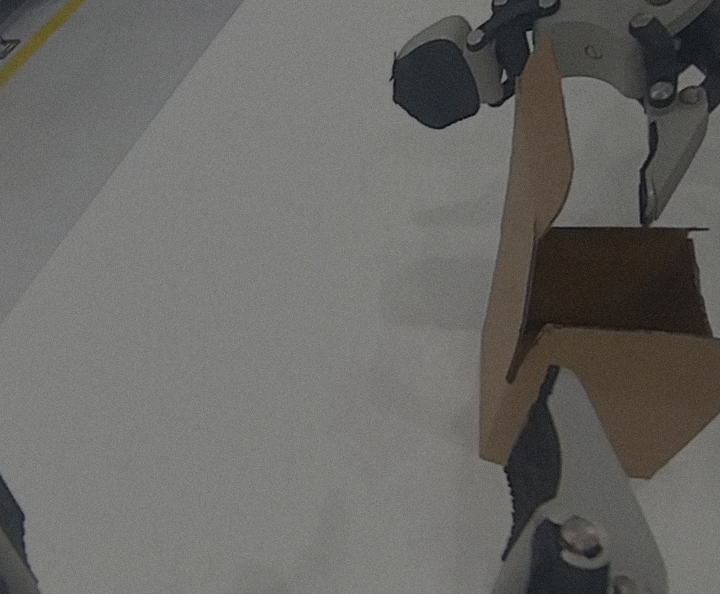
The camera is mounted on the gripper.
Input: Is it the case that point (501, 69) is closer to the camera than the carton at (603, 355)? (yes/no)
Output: No
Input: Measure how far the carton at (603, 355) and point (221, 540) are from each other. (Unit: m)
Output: About 0.194 m
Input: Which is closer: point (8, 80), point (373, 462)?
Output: Point (373, 462)
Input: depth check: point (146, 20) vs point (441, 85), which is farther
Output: Point (146, 20)
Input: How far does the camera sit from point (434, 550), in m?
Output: About 0.269 m
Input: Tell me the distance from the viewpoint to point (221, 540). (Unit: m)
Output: About 0.273 m
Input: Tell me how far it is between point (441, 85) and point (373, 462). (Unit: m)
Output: About 0.198 m
